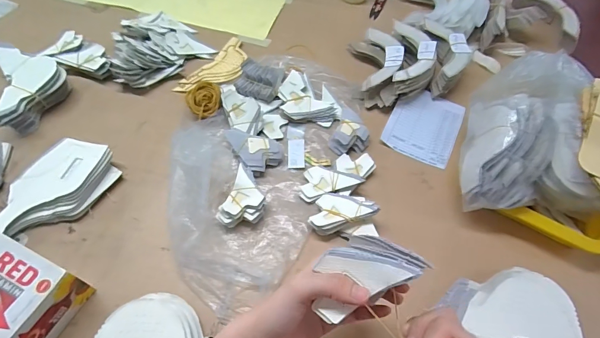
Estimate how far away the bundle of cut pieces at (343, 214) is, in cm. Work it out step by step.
Endpoints: (310, 225), (372, 201)
Real size ~ 8.5 cm
Size in the image = sqrt((372 - 310)**2 + (225 - 201)**2) = 66 px
Focal length ~ 350 px
Depth = focal length * real size / size in the image = 350 * 8.5 / 66 = 45.1 cm
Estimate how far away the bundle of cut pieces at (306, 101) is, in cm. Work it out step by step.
Endpoints: (281, 84), (331, 124)
Real size ~ 10.3 cm
Size in the image = sqrt((331 - 281)**2 + (124 - 84)**2) = 64 px
Depth = focal length * real size / size in the image = 350 * 10.3 / 64 = 56.3 cm
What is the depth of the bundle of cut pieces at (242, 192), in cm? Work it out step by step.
Endpoints: (249, 170), (223, 225)
Real size ~ 7.9 cm
Size in the image = sqrt((249 - 223)**2 + (225 - 170)**2) = 61 px
Depth = focal length * real size / size in the image = 350 * 7.9 / 61 = 45.3 cm
